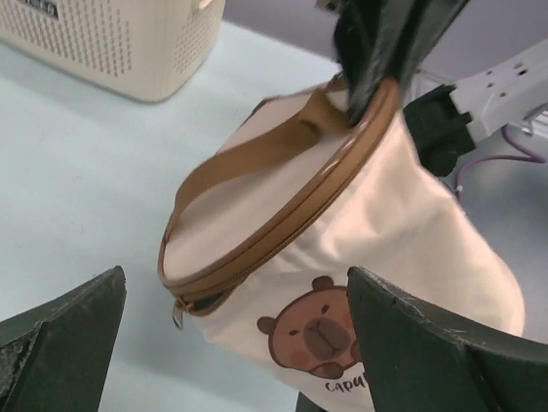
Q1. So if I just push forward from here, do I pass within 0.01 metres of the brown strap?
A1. no

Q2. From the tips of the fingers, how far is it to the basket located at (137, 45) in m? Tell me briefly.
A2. 0.415 metres in a straight line.

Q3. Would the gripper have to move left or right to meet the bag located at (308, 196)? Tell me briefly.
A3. Easy: right.

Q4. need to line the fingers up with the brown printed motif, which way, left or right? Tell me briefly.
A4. The brown printed motif? right.

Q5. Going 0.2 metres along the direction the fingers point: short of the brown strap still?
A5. no

